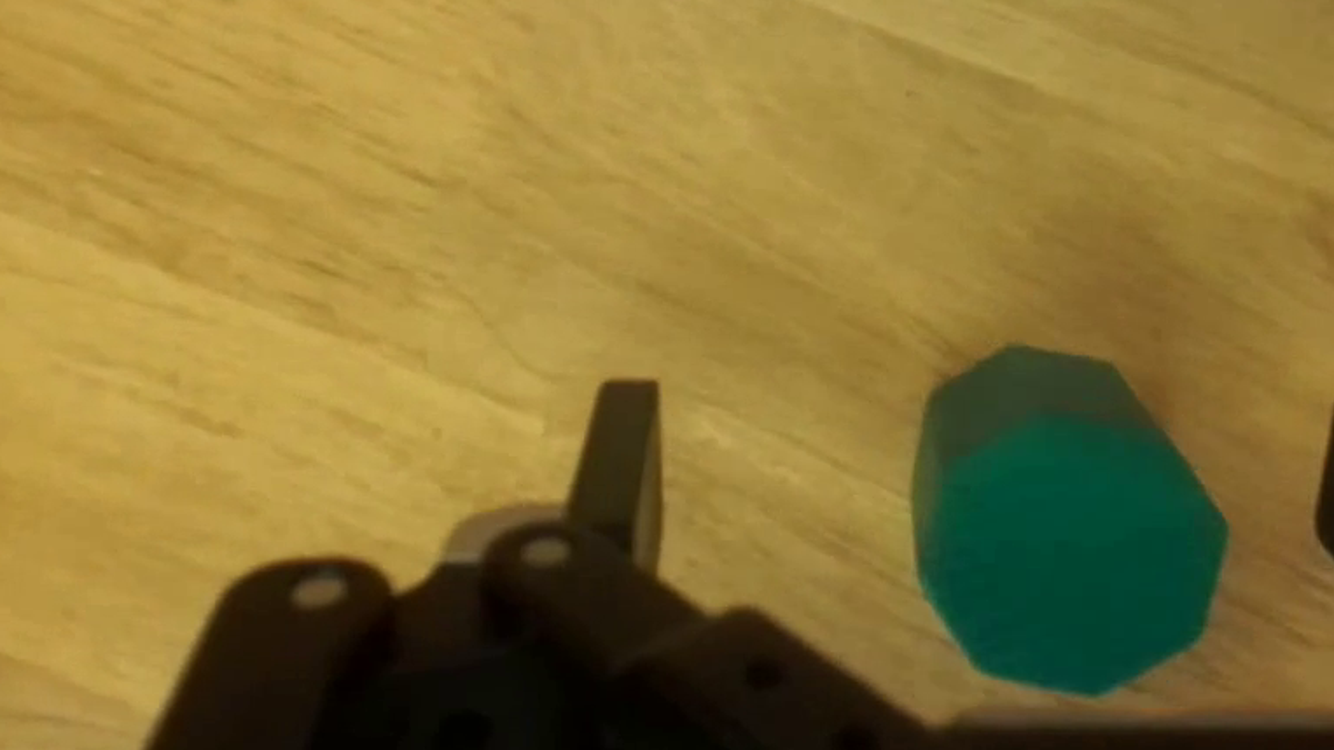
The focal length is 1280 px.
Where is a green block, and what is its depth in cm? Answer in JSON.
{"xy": [1062, 507], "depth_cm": 15.9}
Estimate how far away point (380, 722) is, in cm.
10.7
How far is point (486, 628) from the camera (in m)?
0.112
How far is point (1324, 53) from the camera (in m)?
0.185
